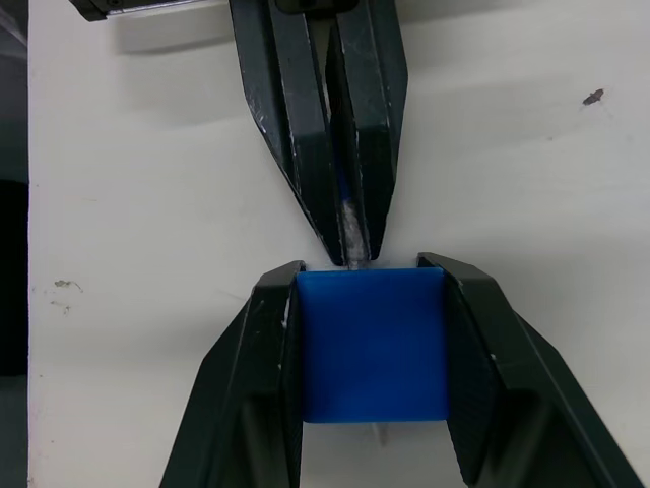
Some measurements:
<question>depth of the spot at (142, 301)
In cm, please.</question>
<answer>10.3 cm</answer>
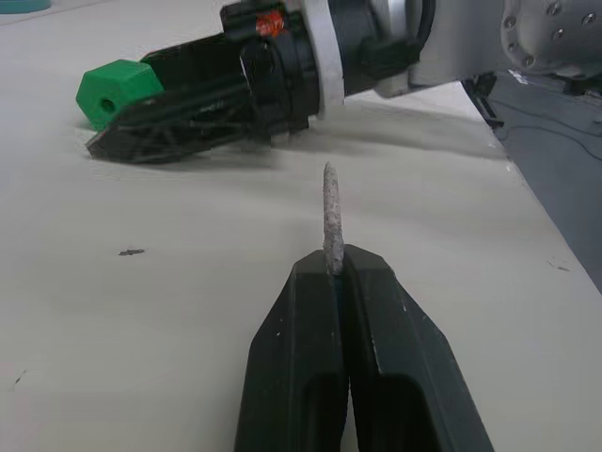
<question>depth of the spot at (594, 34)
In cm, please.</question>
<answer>15.2 cm</answer>
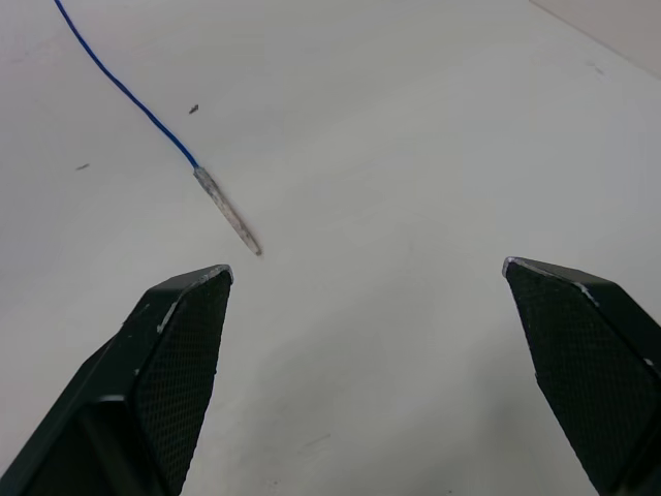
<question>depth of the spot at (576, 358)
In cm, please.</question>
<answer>7.3 cm</answer>
